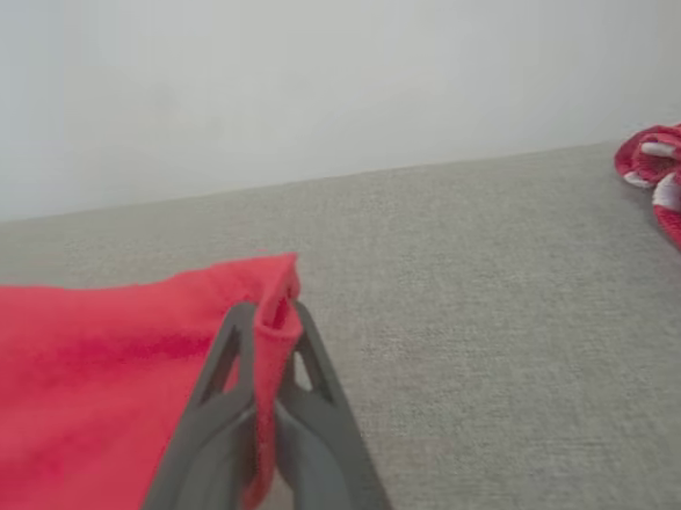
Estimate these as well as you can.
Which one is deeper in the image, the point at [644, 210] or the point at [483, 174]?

The point at [483, 174].

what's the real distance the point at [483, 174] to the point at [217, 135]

26.3 cm.

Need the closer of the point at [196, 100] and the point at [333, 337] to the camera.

The point at [333, 337].

